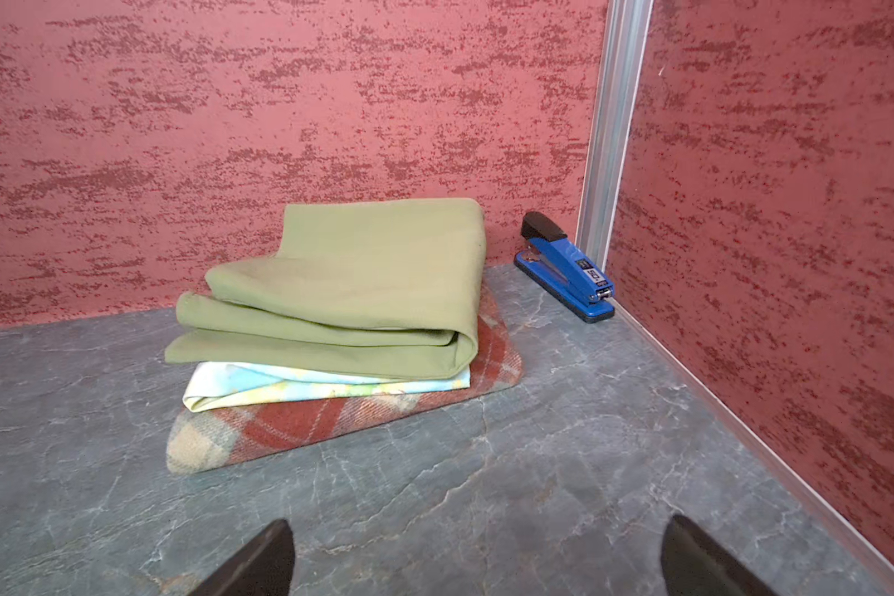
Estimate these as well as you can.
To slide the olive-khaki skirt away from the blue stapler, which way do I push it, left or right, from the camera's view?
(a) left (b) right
(a) left
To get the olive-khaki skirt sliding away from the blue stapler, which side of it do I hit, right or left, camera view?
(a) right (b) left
(a) right
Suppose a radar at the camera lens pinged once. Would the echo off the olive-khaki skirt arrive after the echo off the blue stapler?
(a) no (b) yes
(a) no
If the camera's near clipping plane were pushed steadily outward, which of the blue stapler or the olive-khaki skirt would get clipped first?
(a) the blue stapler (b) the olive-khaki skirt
(b) the olive-khaki skirt
